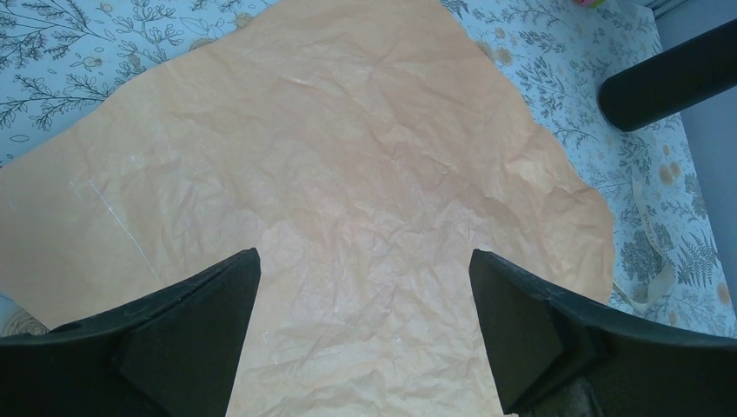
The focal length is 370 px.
Pick the nearer of pixel column 195, row 108 and pixel column 467, row 34. Answer: Pixel column 195, row 108
Pick the nearer of pixel column 536, row 333 and pixel column 381, row 387. Answer: Pixel column 536, row 333
Pick the nearer of pixel column 344, row 273 and pixel column 99, row 376. Answer: Pixel column 99, row 376
What depth would a depth sensor at the camera report for pixel column 315, row 159? Report lengths in cm. Answer: 37.2 centimetres
Please compute the straight-line distance between pixel column 195, row 108 and pixel column 315, row 159. Report lengths in cm. Answer: 11.7 centimetres
